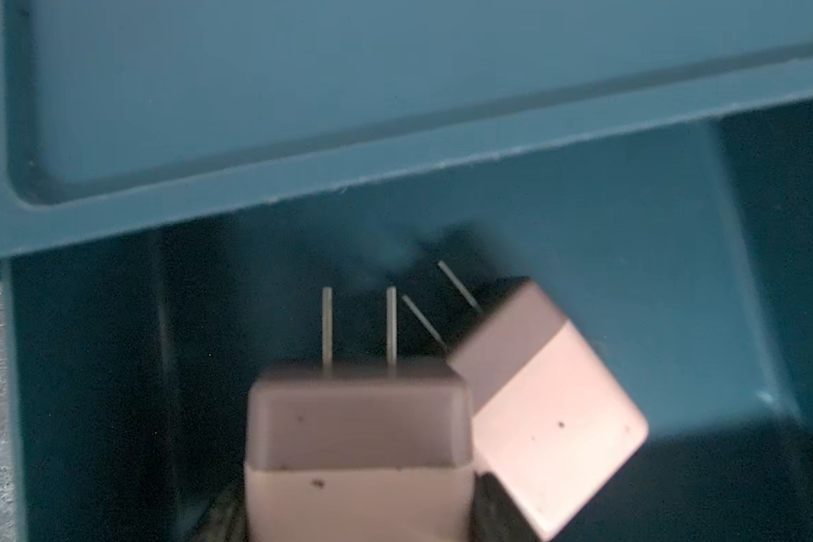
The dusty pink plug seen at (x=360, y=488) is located twenty-one millimetres from the end effector's fingertips.
